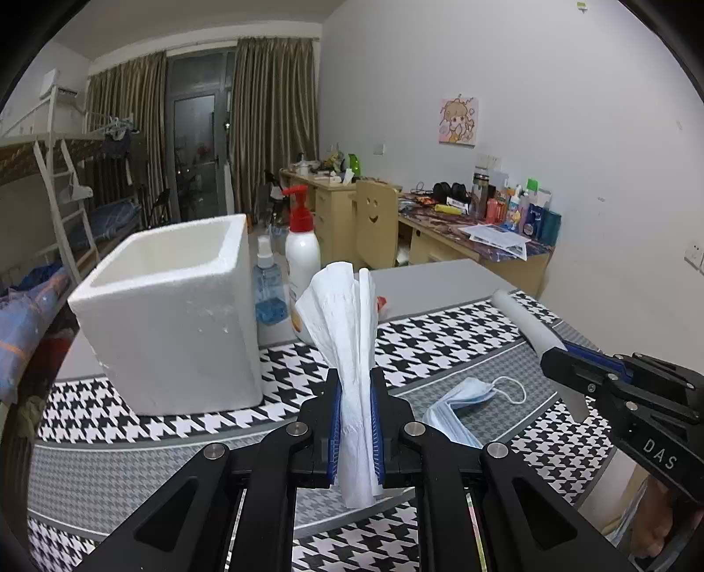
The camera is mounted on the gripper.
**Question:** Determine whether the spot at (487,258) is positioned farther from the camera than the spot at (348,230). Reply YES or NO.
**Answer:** NO.

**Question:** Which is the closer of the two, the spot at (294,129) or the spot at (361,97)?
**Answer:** The spot at (361,97).

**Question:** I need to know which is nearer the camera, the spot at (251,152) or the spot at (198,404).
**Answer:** The spot at (198,404).

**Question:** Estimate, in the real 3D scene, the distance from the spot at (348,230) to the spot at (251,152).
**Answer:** 2.2 meters.

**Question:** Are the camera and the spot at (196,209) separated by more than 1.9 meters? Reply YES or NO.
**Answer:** YES.

